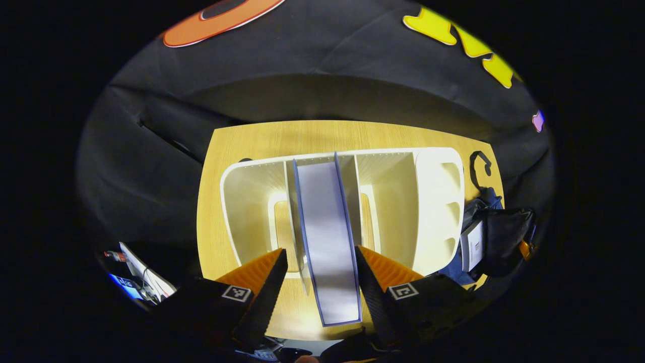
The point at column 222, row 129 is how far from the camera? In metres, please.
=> 0.351m
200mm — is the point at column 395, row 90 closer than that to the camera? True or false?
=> false
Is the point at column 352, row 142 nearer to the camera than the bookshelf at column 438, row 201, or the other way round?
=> the bookshelf at column 438, row 201
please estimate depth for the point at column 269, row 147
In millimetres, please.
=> 340mm
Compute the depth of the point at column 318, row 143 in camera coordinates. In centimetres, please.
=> 34.9cm
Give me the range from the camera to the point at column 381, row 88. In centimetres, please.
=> 26.3cm
